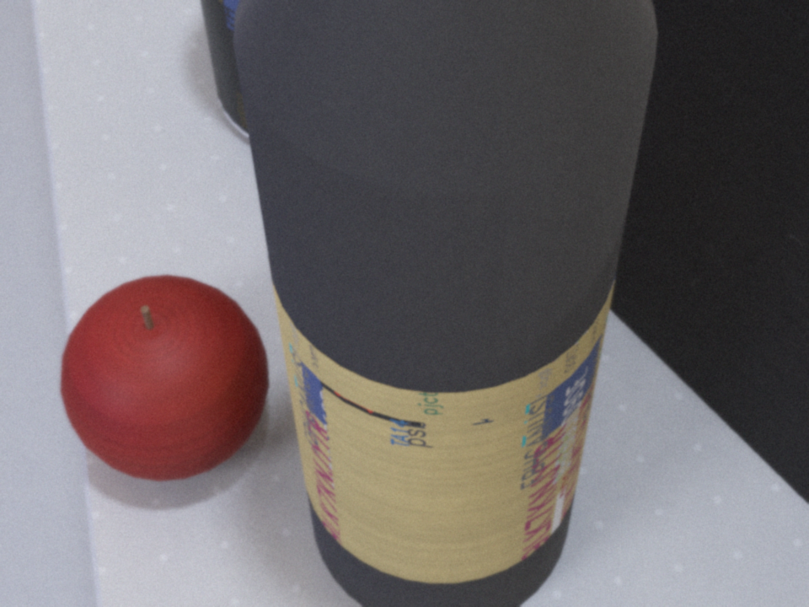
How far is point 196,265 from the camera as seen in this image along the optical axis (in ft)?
1.816

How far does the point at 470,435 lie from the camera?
0.361m

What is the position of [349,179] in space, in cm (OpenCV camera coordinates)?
(-1.1, -2.4, 28.2)

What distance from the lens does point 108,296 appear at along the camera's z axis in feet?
1.569

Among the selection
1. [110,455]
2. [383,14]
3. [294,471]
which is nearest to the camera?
[383,14]

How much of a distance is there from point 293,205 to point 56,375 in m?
1.070

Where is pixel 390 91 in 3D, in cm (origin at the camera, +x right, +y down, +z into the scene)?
(-0.3, -3.9, 27.0)

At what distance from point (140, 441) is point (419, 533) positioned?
0.104m

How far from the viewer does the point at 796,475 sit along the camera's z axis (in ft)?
1.611

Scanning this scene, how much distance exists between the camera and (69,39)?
62.0 centimetres

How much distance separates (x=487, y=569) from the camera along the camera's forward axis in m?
0.436

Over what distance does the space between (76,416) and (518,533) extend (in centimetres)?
15.0

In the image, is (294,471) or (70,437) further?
(70,437)

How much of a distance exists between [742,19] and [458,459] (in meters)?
0.138

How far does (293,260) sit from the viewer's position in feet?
1.069

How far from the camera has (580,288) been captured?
0.328 metres

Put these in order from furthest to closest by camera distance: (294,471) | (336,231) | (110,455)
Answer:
(294,471) → (110,455) → (336,231)

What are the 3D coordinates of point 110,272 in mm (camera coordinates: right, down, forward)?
(-112, -12, 553)

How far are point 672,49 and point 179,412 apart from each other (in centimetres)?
18.7

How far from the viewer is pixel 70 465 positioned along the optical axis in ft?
4.194

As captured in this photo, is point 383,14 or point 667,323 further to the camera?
point 667,323

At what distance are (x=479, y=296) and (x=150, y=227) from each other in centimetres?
28.0

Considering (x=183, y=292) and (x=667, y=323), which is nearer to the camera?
(x=183, y=292)
